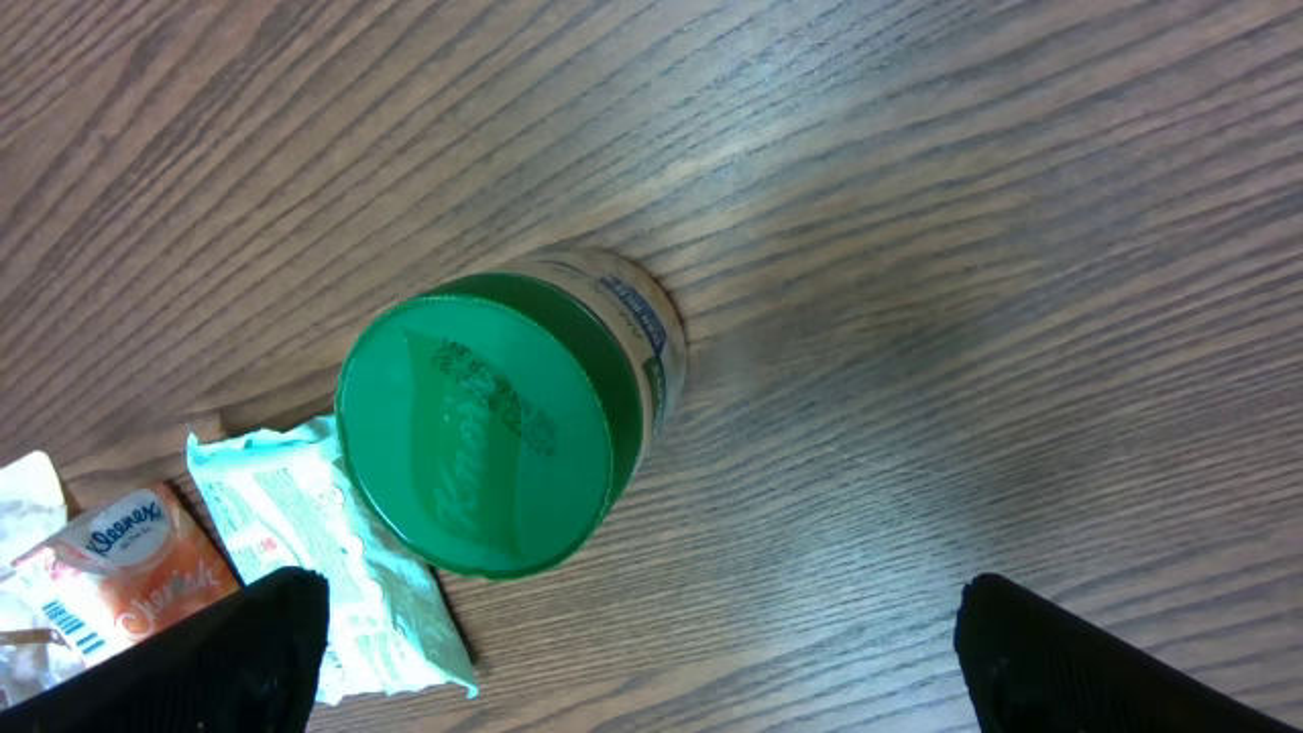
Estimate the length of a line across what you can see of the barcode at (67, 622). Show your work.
Physical size: about 2.3 cm
Endpoints: (48, 603), (94, 649)
Size in the image = sqrt((94 - 48)^2 + (649 - 603)^2) = 65 px
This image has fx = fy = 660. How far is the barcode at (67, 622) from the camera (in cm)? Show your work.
Depth = focal length * physical size / size in the image = 660 * 2.3 / 65 = 23.4 cm
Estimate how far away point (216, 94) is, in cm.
22.5
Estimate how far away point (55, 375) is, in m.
0.279
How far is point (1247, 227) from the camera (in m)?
0.166
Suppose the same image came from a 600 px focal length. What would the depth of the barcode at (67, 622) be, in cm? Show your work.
Depth = focal length * physical size / size in the image = 600 * 2.3 / 65 = 21.2 cm
